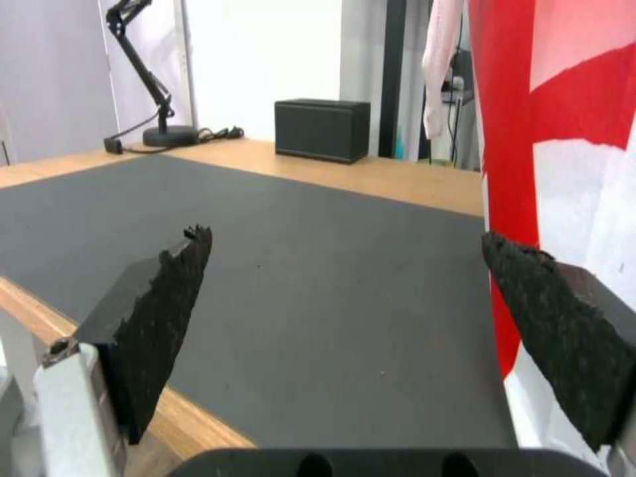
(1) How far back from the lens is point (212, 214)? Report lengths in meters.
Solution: It's about 0.478 m away.
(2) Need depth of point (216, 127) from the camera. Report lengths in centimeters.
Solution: It's about 106.8 cm away.
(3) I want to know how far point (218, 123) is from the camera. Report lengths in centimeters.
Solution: Approximately 106.1 cm.
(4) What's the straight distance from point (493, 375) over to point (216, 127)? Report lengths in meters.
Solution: I get 1.016 m.
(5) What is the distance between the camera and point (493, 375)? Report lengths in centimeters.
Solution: The camera is 23.5 cm from point (493, 375).
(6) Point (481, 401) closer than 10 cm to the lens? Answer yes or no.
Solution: No
